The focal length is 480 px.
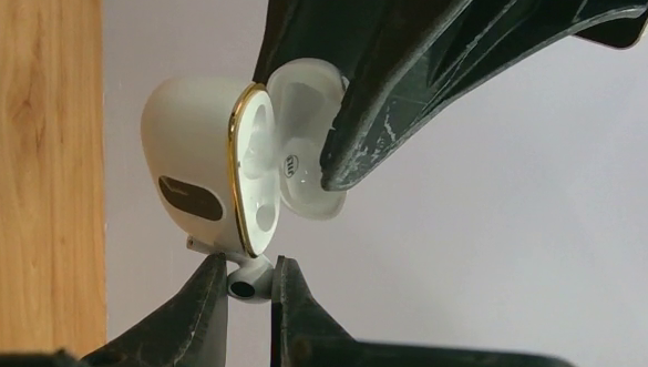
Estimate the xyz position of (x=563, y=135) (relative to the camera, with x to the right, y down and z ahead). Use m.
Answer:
(0.262, -0.051, 0.568)

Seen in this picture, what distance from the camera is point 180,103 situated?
0.347 feet

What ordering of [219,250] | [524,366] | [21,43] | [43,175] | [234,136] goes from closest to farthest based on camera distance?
[524,366] → [234,136] → [219,250] → [21,43] → [43,175]

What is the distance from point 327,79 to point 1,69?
1.231ft

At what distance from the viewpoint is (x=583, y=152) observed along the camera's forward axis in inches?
22.36

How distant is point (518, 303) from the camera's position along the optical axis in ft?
1.865

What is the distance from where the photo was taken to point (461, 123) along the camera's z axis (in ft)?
1.853

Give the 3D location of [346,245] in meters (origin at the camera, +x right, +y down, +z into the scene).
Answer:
(0.024, 0.074, 0.566)

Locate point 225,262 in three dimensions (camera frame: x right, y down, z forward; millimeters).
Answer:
(-28, 22, 132)

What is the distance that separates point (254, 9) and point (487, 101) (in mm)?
288

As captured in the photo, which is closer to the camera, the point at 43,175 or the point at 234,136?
the point at 234,136

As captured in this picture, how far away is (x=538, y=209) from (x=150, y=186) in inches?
17.86

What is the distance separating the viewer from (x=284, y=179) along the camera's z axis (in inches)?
5.15

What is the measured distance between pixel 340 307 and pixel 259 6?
36.9cm

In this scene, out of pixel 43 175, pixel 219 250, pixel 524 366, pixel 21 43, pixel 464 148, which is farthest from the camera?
pixel 464 148

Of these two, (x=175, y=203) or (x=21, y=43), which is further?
(x=21, y=43)

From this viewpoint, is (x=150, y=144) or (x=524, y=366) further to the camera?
(x=150, y=144)

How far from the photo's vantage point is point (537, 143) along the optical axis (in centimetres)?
56.7

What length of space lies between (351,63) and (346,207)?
43.0 cm

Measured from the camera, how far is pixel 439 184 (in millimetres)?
566

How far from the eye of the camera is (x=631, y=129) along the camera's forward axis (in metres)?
0.569

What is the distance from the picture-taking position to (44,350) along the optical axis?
0.424 meters

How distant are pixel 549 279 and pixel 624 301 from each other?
3.27 inches
